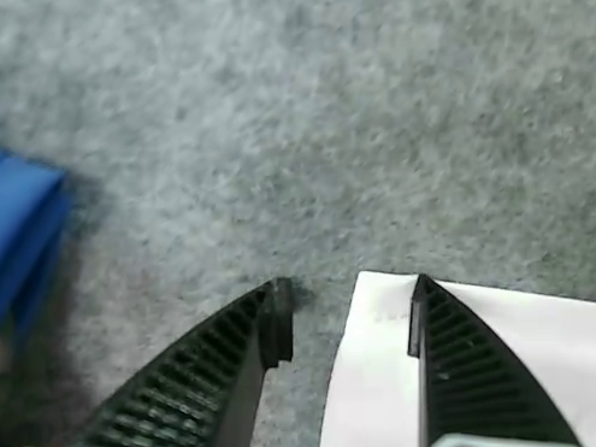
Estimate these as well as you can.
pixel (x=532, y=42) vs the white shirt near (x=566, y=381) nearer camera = pixel (x=532, y=42)
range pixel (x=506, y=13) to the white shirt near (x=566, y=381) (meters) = 0.083
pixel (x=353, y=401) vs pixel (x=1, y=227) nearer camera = pixel (x=1, y=227)
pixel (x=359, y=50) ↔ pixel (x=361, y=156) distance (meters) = 0.021
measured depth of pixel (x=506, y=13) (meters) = 0.102
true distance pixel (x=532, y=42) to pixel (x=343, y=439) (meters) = 0.099
